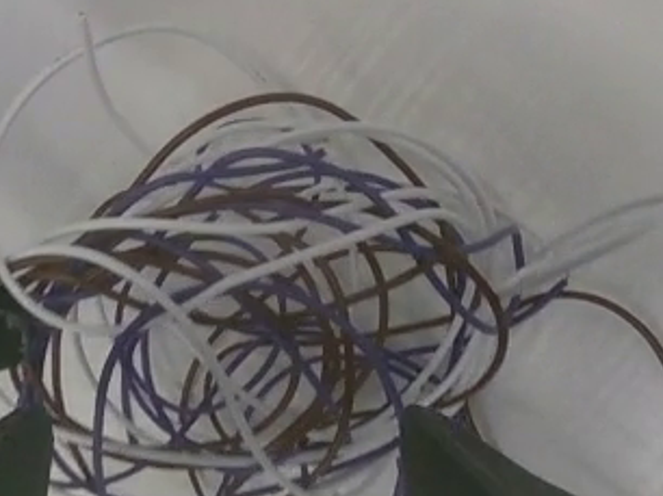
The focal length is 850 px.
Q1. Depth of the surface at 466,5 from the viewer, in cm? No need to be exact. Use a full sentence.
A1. In this image, the depth of the surface at 466,5 is roughly 22 cm.

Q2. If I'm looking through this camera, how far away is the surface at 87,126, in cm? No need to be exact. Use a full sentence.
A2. Along the camera's viewing axis, the surface at 87,126 is 25 cm out.

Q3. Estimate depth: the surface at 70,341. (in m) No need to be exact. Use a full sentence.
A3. The surface at 70,341 has a depth from the camera of 0.24 m.

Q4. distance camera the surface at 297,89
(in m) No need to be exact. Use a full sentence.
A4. The camera is separated from the surface at 297,89 by 0.23 m.

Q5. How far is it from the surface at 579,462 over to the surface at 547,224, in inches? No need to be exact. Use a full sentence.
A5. In the real scene, the surface at 579,462 and the surface at 547,224 are separated by 2 in, point to point.

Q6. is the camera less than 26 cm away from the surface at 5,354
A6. yes

